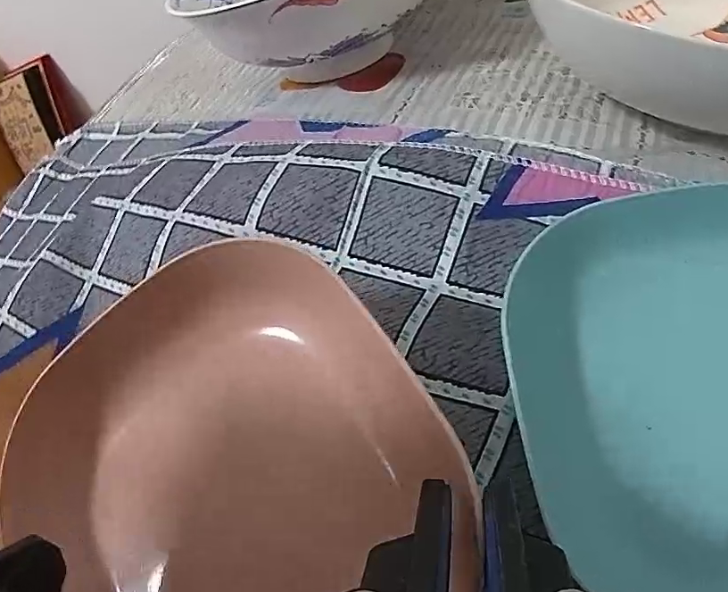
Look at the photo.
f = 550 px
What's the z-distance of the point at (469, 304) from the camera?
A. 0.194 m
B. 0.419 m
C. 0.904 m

A.

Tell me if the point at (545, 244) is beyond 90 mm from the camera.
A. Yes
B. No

A.

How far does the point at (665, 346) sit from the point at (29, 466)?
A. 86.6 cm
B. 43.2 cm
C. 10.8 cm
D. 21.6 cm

D.

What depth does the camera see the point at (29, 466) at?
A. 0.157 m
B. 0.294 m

A.

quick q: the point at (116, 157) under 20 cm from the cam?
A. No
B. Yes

A.

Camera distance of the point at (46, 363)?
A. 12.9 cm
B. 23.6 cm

B.

